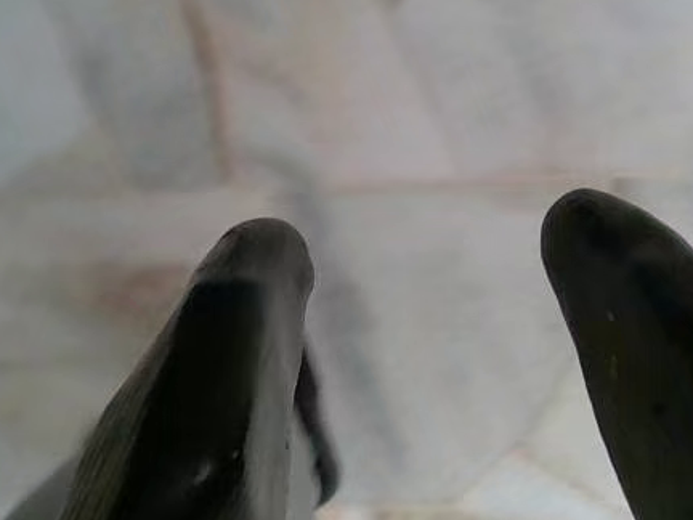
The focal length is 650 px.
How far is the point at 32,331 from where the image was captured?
31.21 inches

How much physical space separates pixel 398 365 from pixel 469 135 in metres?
0.232

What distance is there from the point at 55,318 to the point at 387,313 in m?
0.415

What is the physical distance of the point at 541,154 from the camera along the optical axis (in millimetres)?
617

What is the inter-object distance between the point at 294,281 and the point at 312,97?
0.564 metres

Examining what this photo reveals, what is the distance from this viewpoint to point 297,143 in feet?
2.084

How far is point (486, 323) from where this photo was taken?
62.1 cm

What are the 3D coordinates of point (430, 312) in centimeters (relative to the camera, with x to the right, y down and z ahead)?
(8.2, 4.9, 62.5)

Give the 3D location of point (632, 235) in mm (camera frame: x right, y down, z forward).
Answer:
(36, -3, 81)

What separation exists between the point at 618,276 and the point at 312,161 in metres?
0.568

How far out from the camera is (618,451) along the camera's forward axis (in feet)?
0.273

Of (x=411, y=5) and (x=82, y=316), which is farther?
(x=82, y=316)

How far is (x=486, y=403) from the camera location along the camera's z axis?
623 mm

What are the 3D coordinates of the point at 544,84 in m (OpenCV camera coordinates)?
(0.195, -0.172, 0.619)

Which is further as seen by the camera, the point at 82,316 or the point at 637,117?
the point at 82,316

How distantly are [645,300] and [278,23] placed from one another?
0.632 meters

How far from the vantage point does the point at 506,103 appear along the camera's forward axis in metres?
0.620

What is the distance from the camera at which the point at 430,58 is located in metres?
0.626

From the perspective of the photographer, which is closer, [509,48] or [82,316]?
[509,48]

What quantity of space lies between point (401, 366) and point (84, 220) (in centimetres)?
40.9

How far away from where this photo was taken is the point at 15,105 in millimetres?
791
